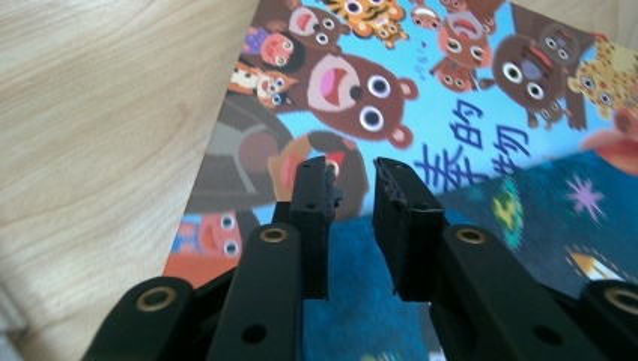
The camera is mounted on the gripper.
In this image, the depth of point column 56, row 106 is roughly 13.9 cm.
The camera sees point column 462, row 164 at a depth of 15.3 cm.
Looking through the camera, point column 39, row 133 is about 13.5 cm away.
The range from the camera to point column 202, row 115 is 15.3 cm.
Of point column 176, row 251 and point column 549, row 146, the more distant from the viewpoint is point column 549, row 146.
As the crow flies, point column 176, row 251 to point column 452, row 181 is 11.9 cm.
